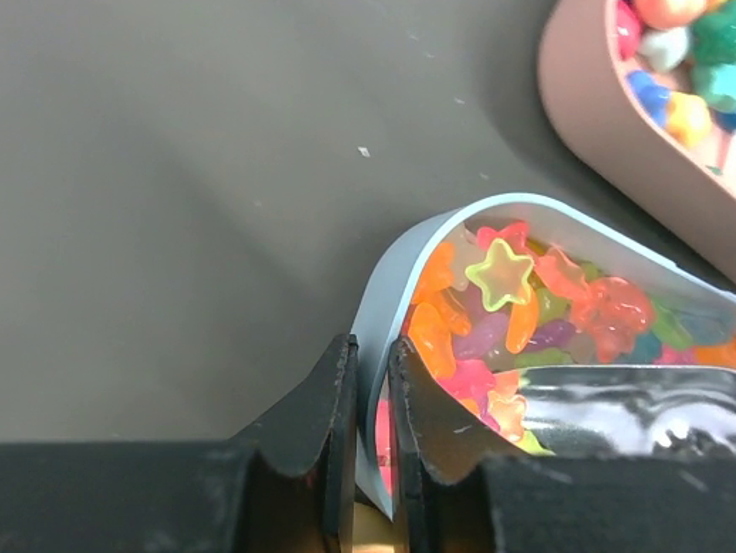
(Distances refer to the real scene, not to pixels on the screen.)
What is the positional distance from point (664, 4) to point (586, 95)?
5.1 centimetres

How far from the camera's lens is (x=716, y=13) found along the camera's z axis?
0.654 feet

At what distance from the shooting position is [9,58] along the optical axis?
14.6cm

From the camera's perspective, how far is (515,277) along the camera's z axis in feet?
0.56

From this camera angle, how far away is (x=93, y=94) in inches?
5.99

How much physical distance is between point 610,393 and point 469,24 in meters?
0.13

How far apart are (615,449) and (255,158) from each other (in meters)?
0.14

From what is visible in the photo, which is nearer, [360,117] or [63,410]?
[63,410]

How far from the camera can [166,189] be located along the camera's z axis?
158 millimetres

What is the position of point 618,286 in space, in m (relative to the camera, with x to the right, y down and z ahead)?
(0.084, 0.003, 0.184)

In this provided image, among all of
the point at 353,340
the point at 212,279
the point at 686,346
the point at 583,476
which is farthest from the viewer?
the point at 686,346

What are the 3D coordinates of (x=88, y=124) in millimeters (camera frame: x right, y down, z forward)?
(-77, -42, 152)

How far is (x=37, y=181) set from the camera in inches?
5.79

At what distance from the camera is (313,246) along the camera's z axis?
0.17 m

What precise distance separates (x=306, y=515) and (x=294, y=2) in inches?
6.30

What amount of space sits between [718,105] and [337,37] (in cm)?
15.3

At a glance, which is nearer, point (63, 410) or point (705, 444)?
point (63, 410)

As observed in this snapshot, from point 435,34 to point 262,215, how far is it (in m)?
0.09

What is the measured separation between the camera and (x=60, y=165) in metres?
0.15

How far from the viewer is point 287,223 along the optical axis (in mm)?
170

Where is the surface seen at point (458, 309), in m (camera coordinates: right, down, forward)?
(0.027, 0.010, 0.164)

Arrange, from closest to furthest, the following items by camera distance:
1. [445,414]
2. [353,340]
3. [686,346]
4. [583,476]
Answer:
[583,476] < [445,414] < [353,340] < [686,346]

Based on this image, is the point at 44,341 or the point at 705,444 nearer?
the point at 44,341
